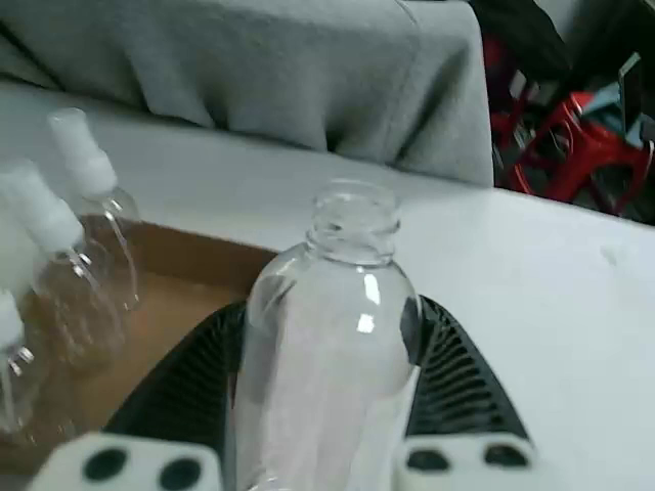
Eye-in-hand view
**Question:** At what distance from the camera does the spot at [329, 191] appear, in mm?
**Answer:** Around 464 mm.

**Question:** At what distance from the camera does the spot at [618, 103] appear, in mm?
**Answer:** Around 1335 mm.

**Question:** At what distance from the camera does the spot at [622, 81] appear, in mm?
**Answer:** Around 1310 mm.

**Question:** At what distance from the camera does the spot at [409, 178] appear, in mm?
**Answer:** Around 505 mm.

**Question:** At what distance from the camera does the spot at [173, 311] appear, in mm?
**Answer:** Around 344 mm.

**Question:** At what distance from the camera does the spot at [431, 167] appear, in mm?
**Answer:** Around 482 mm.

